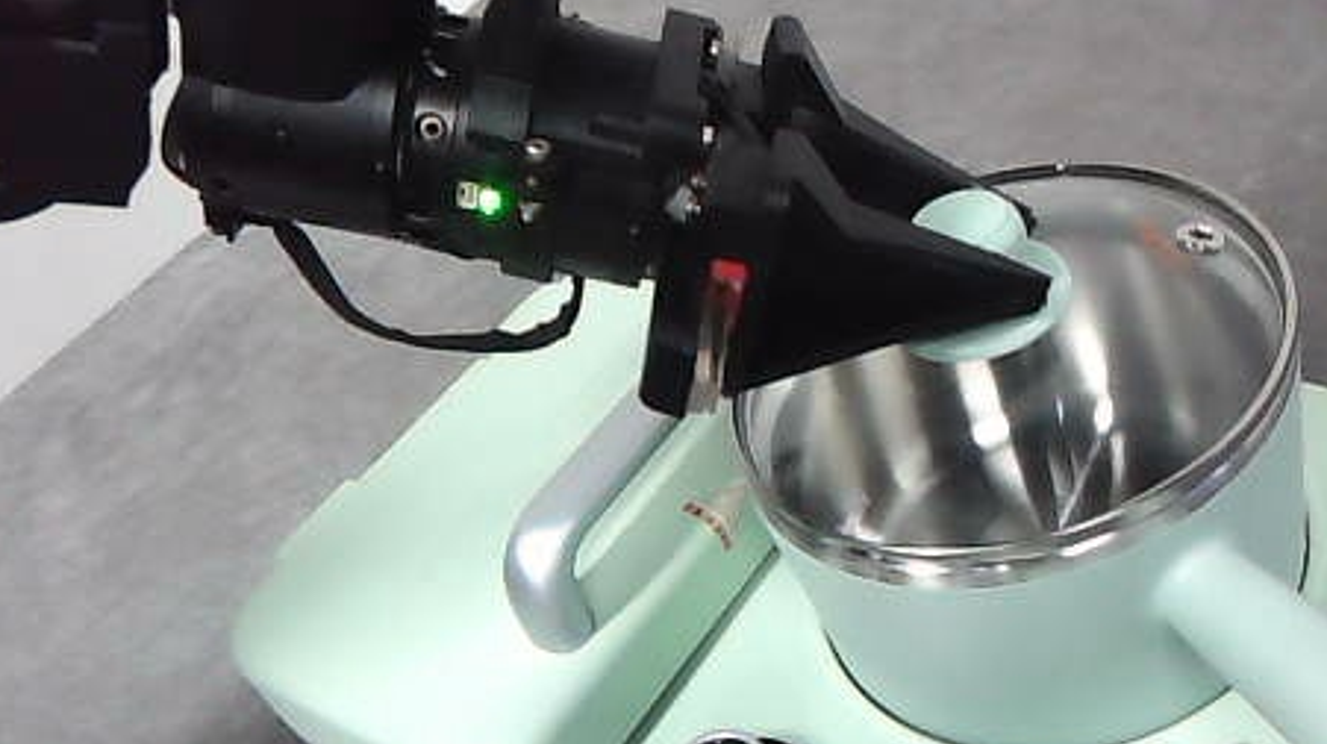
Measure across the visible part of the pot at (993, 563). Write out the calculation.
Actual size ≈ 13.4 cm
Edges: (855, 675), (1301, 475)
Size in pixels = sqrt((1301 - 855)^2 + (675 - 475)^2) = 489 px
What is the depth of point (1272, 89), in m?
0.64
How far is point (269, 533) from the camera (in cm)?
65.4
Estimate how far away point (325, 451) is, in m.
0.69
